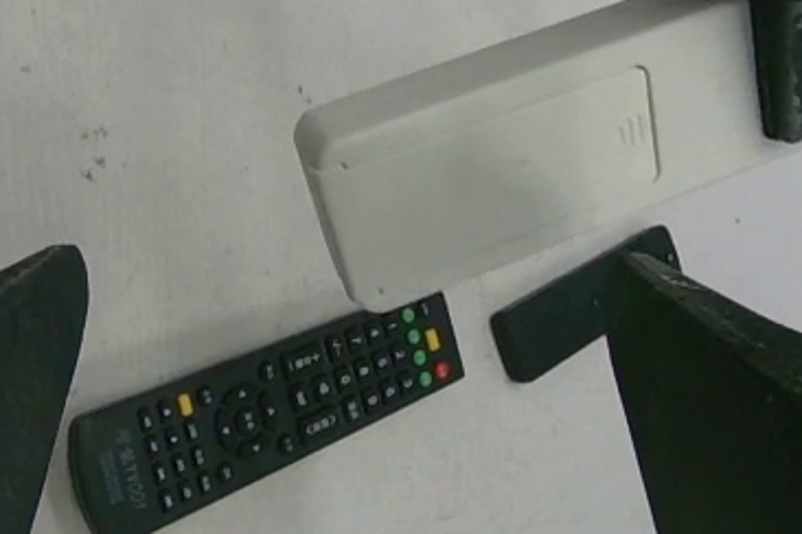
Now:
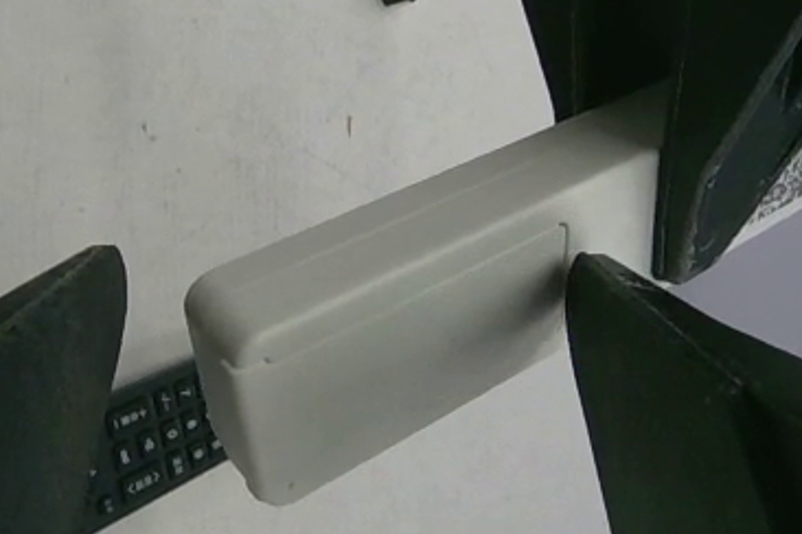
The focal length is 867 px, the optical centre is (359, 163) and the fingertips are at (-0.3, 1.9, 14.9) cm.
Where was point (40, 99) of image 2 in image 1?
[202, 66]
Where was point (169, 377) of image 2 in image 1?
[339, 325]
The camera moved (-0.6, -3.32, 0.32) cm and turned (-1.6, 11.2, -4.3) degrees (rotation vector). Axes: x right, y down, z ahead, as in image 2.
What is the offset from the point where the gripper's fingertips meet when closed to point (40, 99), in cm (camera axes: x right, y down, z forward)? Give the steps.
In image 1: (202, 66)
Lens distortion: small
With the camera's turn undone = (202, 66) rotated by (1.6, -11.2, 4.3) degrees = (27, 16)
Disparity in y = 16 − 99 = -83 px
Pixels from centre = 16 − 163 = -147 px
Depth = (focal length × move down − pixels from centre × move ahead) ÷ disparity = (867 × (-3.32) − (-147) × 0.32) ÷ (-83) = (-2878.44 − (-47.04)) ÷ (-83) = -2831.4 ÷ (-83) = 34.1 cm
Right of the camera = (x − centre x) × depth ÷ focal length = (40 − 359) × 34.1 ÷ 867 = -12.5 cm
Down from the camera = (y − centre y) × depth ÷ focal length = (99 − 163) × 34.1 ÷ 867 = -2.5 cm
Offset = (right, down, depth) − fingertips = (-12.5, -2.5, 34.1) − (-0.3, 1.9, 14.9) = (-12.2, -4.4, 19.2) cm
Between the fingers? no
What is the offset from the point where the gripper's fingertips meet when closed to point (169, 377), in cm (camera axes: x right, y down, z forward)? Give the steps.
In image 1: (339, 325)
Lens distortion: small
With the camera's turn undone = (339, 325) rotated by (1.6, -11.2, 4.3) degrees = (156, 295)
Disparity in y = 295 − 377 = -82 px
Pixels from centre = 295 − 163 = 132 px
Depth = (focal length × move down − pixels from centre × move ahead) ÷ disparity = (867 × (-3.32) − 132 × 0.32) ÷ (-82) = (-2878.44 − 42.24) ÷ (-82) = -2920.68 ÷ (-82) = 35.6 cm
Right of the camera = (x − centre x) × depth ÷ focal length = (169 − 359) × 35.6 ÷ 867 = -7.8 cm
Down from the camera = (y − centre y) × depth ÷ focal length = (377 − 163) × 35.6 ÷ 867 = 8.8 cm
Offset = (right, down, depth) − fingertips = (-7.8, 8.8, 35.6) − (-0.3, 1.9, 14.9) = (-7.5, 6.9, 20.7) cm
Between the fingers? no
